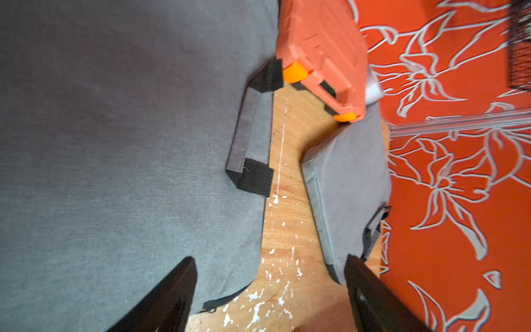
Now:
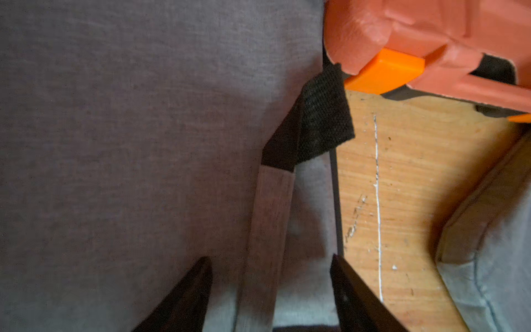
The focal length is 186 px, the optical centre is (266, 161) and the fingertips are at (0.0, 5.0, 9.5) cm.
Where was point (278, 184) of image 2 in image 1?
[255, 96]
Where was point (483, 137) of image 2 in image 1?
[325, 122]
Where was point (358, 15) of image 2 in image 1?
[289, 45]
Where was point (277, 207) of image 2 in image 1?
[253, 105]
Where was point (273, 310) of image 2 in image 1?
[245, 146]
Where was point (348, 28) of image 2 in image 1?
[285, 48]
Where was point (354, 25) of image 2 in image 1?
[287, 48]
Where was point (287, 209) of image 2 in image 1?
[255, 109]
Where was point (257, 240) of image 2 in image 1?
[244, 115]
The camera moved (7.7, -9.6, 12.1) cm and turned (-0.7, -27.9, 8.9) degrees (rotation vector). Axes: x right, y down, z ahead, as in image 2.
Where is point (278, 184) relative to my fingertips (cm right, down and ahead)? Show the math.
In image 1: (255, 96)
Lens distortion: small, but non-square pixels can throw off triangulation
Estimated depth: about 9.6 cm
Right of the camera = (x - centre x) * depth / focal length = (278 - 266) * 9.6 / 186 = 0.6 cm
Down from the camera = (y - centre y) * depth / focal length = (184 - 161) * 9.6 / 186 = 1.2 cm
Offset = (right, down, depth) - fingertips = (0.6, 1.2, 9.6) - (0.0, 5.0, 9.5) = (0.6, -3.8, 0.1) cm
Between the fingers? no
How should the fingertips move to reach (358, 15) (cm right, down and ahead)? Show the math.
In image 1: (289, 45)
Lens distortion: small, but non-square pixels can throw off triangulation
Estimated depth: about 9.4 cm
Right of the camera: about 4.7 cm
Down from the camera: about -7.0 cm
Offset = (right, down, depth) - fingertips = (4.7, -7.0, 9.4) - (0.0, 5.0, 9.5) = (4.7, -12.0, -0.1) cm
Between the fingers? no
